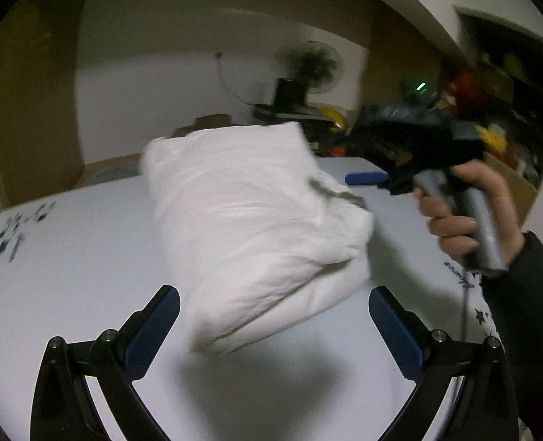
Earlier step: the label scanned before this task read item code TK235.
Q1. Compute the depth of point (302, 249) in camera coordinates. [cm] No need to be exact. Format: JSON
A1. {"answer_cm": 28}

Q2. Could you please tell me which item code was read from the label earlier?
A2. Item code TK235

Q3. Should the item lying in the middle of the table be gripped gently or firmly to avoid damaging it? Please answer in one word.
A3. Gently

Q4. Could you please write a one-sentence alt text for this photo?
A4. A puffy white garment lies on a pale table while a hand holds a dark tool beside it.

Q5. i need the depth for point (190, 87)
[cm] No need to be exact. Format: JSON
A5. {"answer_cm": 138}

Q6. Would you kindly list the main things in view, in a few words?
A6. White padded item, table, hand, handheld tool, fan, gripper fingers

